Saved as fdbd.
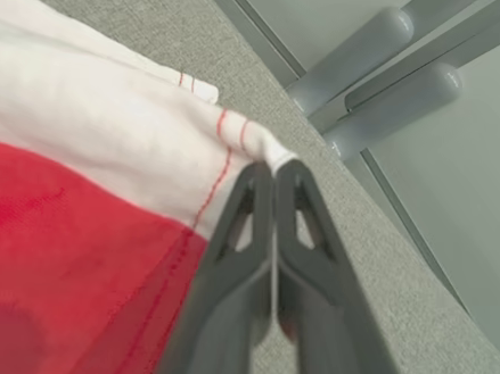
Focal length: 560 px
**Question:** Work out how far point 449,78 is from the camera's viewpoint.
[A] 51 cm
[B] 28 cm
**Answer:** A

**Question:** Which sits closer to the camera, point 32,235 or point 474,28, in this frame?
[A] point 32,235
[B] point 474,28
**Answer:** A

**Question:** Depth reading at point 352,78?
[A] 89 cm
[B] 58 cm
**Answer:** B

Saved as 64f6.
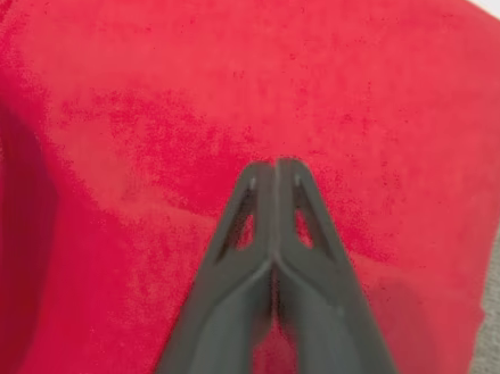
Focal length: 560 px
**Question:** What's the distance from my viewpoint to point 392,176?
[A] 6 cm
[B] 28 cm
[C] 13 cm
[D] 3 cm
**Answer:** C

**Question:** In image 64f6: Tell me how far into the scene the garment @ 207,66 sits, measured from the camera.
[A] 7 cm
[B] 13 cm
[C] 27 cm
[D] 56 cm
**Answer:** B

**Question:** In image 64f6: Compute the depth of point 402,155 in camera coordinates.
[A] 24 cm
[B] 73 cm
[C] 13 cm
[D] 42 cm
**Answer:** C

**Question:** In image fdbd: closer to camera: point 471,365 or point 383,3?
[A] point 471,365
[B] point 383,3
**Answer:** A

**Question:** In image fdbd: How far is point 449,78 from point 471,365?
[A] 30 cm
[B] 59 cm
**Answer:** A

